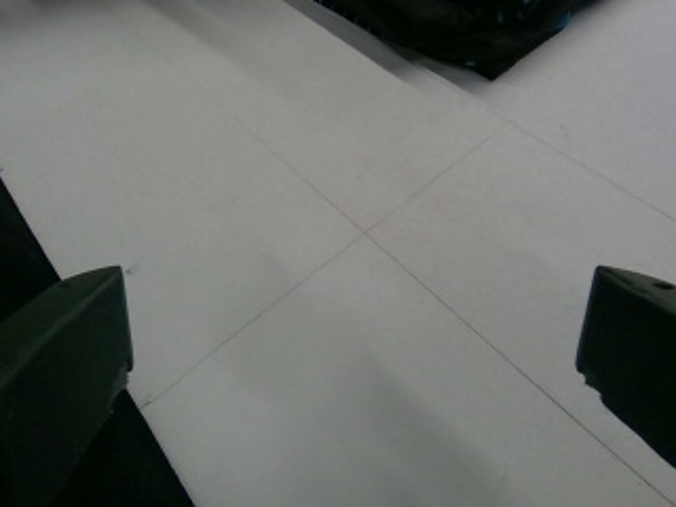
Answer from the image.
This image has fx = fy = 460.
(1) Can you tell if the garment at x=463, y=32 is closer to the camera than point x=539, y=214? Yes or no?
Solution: No.
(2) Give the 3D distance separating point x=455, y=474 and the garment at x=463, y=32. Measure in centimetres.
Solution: 20.2 centimetres.
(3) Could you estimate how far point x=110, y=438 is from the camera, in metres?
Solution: 0.149 metres.
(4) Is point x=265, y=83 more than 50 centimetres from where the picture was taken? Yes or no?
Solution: No.
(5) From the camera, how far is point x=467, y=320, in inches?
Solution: 6.8 inches.
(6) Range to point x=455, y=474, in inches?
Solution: 5.8 inches.
